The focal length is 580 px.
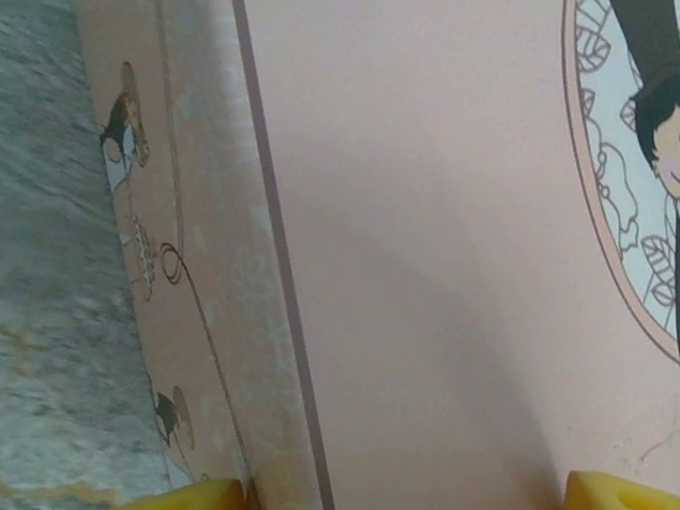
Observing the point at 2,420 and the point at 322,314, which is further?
the point at 2,420

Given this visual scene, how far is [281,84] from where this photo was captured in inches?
2.83

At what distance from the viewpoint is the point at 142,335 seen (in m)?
0.134

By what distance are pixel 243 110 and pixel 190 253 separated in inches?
1.13

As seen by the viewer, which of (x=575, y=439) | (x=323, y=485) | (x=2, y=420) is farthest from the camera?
(x=2, y=420)

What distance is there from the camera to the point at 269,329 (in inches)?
2.74

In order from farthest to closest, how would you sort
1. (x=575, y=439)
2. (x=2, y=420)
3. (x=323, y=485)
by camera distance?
(x=2, y=420) → (x=575, y=439) → (x=323, y=485)

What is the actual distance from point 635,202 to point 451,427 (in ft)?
0.198

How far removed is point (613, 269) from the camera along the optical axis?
0.100 m

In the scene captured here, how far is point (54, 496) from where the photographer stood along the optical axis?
12.8 centimetres

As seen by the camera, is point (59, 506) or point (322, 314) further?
point (59, 506)

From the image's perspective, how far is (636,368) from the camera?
10.1 cm

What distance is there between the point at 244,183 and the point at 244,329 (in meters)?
0.019

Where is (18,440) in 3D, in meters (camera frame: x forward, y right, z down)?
(0.126, -0.069, 0.040)

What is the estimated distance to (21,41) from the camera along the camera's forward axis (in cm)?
13.6

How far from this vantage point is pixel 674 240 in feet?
0.369

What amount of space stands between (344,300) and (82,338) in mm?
87

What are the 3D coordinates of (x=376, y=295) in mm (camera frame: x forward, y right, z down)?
(75, 5, 5)

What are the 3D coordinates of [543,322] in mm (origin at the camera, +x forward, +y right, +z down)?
(90, 33, 11)

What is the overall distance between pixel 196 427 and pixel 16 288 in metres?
0.056

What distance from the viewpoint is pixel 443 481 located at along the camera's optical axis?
7.7cm

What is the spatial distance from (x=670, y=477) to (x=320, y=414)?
0.264 feet

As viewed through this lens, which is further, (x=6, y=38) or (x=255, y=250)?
(x=6, y=38)
